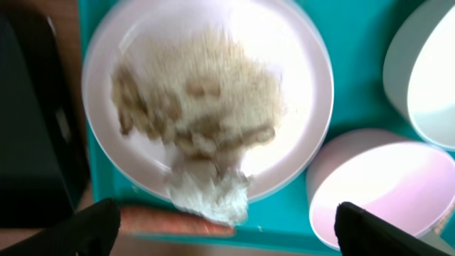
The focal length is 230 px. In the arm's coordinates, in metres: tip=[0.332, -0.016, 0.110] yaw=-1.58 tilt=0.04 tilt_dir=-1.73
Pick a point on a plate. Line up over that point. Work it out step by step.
Plate: pixel (279, 36)
Where the gripper would land: (223, 120)
Offset right in the picture: about 0.040 m
Offset up in the picture: about 0.058 m
Picture right, in the arm's axes = (cos(yaw), sin(yaw)) = (cos(-1.58), sin(-1.58)) = (-0.009, -1.000)
Picture up, in the arm's axes = (-sin(yaw), cos(yaw)) = (1.000, -0.009)
Move = offset right * picture right + offset up * picture up = 0.040 * (-0.009, -1.000) + 0.058 * (1.000, -0.009) = (0.058, -0.041) m
New position = tip + move = (0.332, -0.016) + (0.058, -0.041) = (0.390, -0.057) m
Length of the move = sqrt(0.058^2 + (-0.041)^2) = 0.071 m
Lined up to begin with (within 0.02 m)? 0.071 >= 0.02, so no
